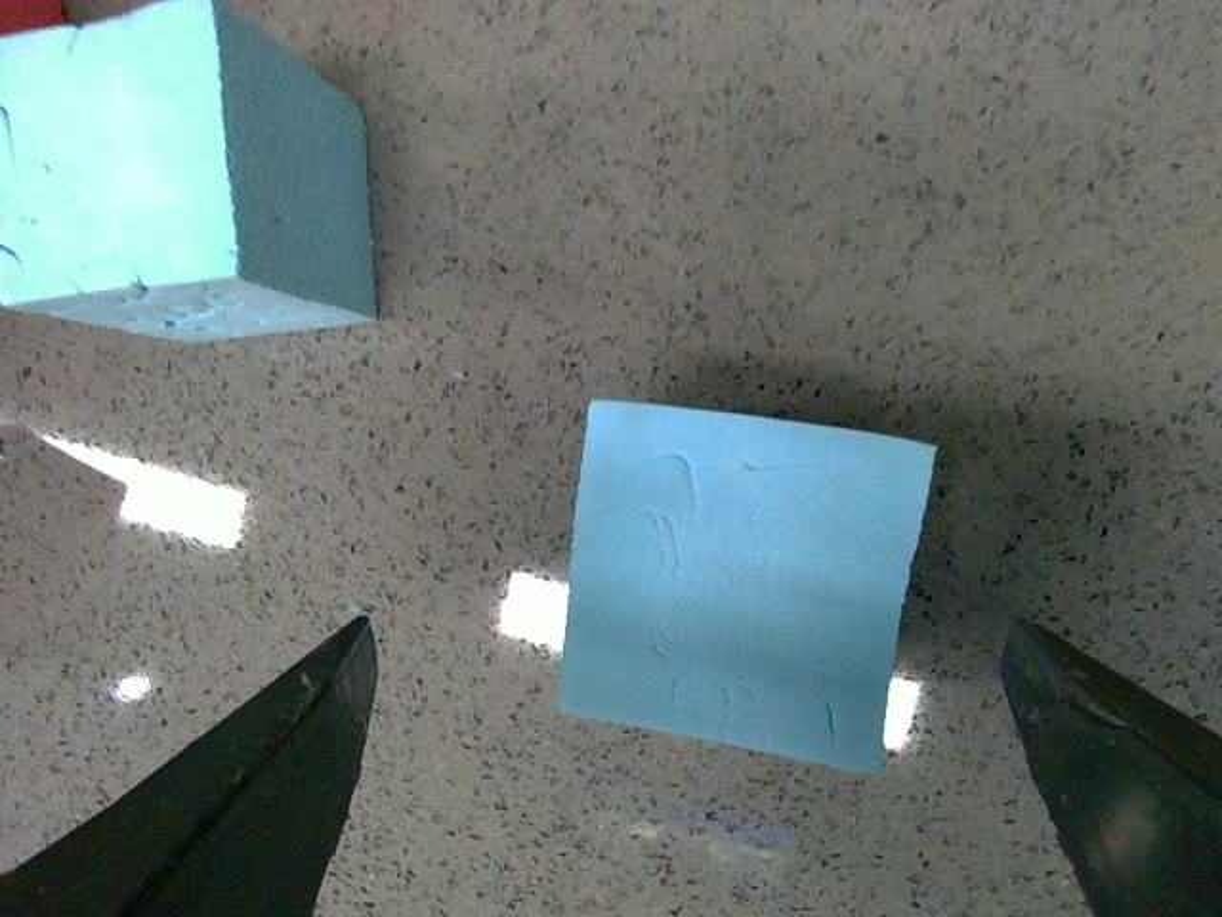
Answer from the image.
1. narrower than 0.071 metres, the cracked block at (745,545)? Answer yes or no.
yes
